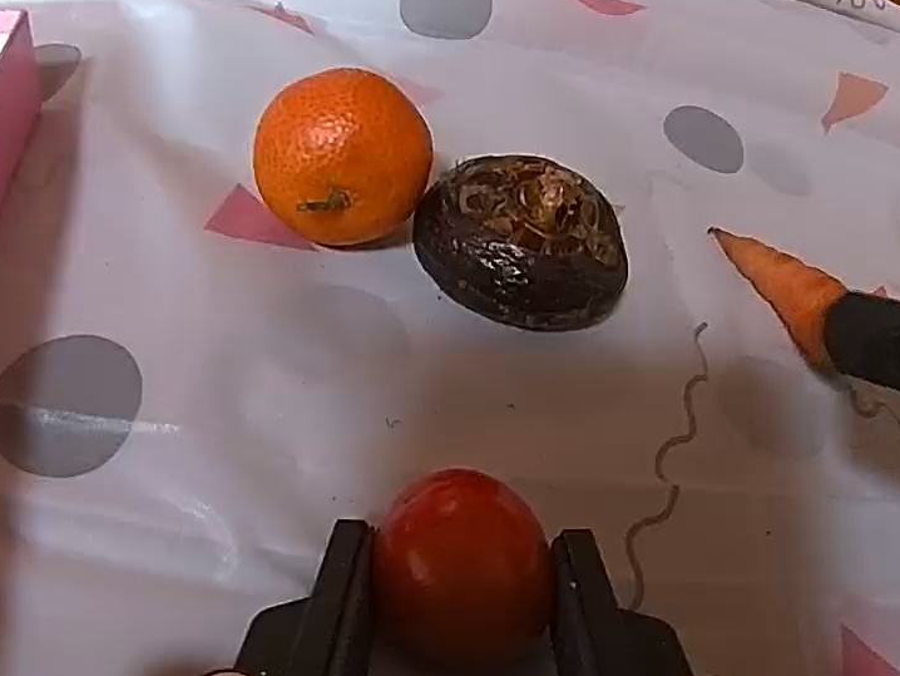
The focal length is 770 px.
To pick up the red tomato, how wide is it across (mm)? approx. 25 millimetres
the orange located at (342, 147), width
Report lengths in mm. approx. 38 millimetres
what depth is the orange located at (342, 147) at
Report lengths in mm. approx. 150 millimetres
